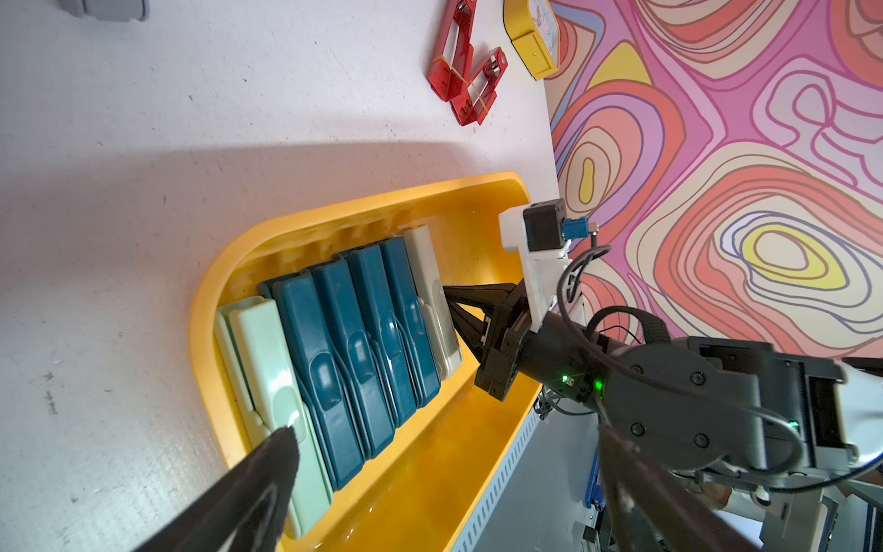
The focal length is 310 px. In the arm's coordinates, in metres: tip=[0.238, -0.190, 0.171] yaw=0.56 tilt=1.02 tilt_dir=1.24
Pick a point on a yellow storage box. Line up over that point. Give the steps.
Yellow storage box: at (406, 504)
Where the gripper would land: (271, 383)
Offset right in the image ≈ 0.114 m
Offset up in the image ≈ -0.114 m
Image right, in the arm's axes = (cos(yaw), sin(yaw)) = (cos(0.56), sin(0.56)) = (0.847, 0.531)
Image up, in the arm's axes = (-sin(yaw), cos(yaw)) = (-0.531, 0.847)
Move = offset right * image right + offset up * image up = 0.114 * (0.847, 0.531) + (-0.114) * (-0.531, 0.847) = (0.157, -0.036) m
Target = tip + move = (0.238, -0.190) + (0.157, -0.036) = (0.395, -0.226) m
Distance to move = sqrt(0.157^2 + (-0.036)^2) = 0.161 m
Lined up already (within 0.02 m)? 0.161 >= 0.02, so no
